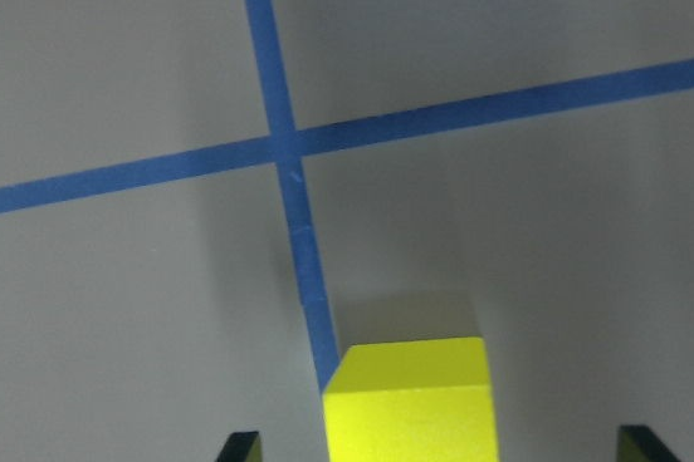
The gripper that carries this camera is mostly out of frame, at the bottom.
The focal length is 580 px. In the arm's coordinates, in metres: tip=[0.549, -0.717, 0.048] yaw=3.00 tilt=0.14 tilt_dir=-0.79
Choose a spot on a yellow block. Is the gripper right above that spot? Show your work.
Yellow block: at (413, 445)
Spot straight below the gripper: (436, 437)
Offset right in the picture ≈ -0.007 m
Offset up in the picture ≈ -0.002 m
Picture right, in the arm's axes = (cos(yaw), sin(yaw)) = (cos(3.00), sin(3.00)) = (-0.990, 0.141)
Picture up, in the arm's axes = (-sin(yaw), cos(yaw)) = (-0.141, -0.990)
Move = offset right × picture right + offset up × picture up = -0.007 × (-0.990, 0.141) + (-0.002) × (-0.141, -0.990) = (0.007, 0.001) m
Target = tip + move = (0.549, -0.717) + (0.007, 0.001) = (0.556, -0.716) m
Length of the move = √(0.007² + 0.001²) = 0.007 m
Lined up (within 0.02 m)? 0.007 < 0.02, so yes
